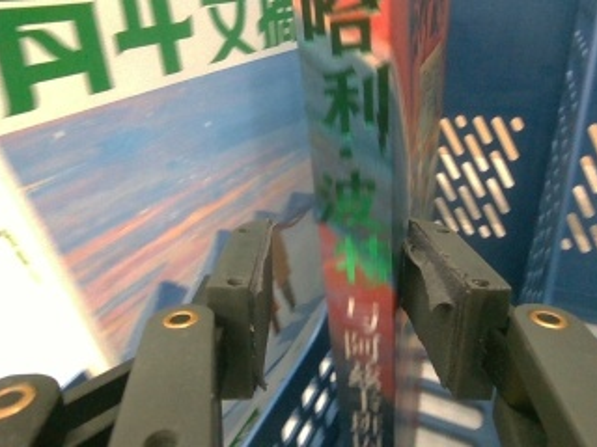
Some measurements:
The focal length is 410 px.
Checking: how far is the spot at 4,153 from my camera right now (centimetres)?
The depth is 12 centimetres.
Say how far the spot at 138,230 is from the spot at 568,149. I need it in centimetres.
~16 centimetres
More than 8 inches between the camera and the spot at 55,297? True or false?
False
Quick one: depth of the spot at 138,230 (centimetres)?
Depth: 15 centimetres.
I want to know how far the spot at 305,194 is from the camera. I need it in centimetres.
About 25 centimetres.
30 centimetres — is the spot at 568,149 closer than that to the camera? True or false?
True
